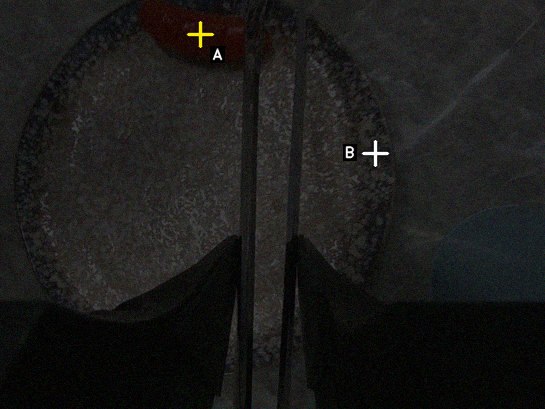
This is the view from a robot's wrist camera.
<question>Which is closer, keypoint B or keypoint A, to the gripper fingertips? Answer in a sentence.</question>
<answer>Between keypoint B and keypoint A, the closer to the fingers is keypoint B.</answer>
